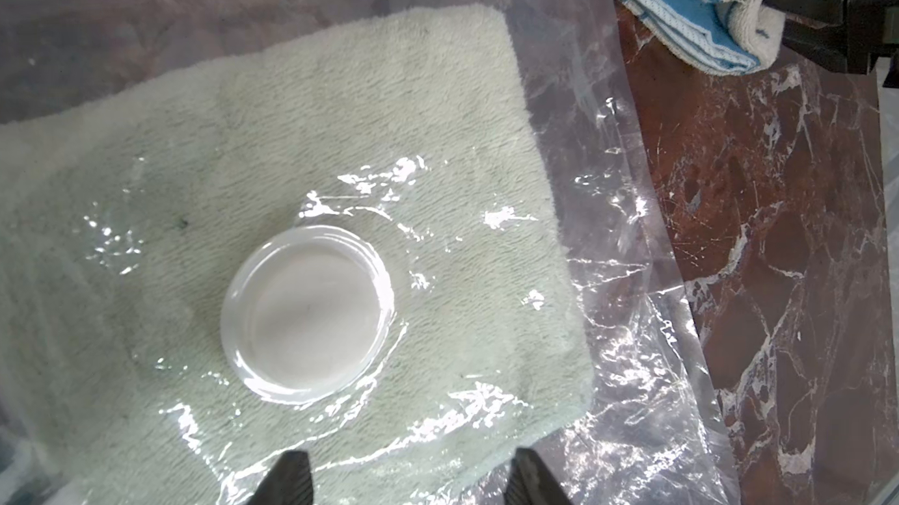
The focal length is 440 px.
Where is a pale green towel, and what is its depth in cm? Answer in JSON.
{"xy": [370, 122], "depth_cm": 16.8}
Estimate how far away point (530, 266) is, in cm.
19.1
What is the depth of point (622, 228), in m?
0.252
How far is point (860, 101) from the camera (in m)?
0.417
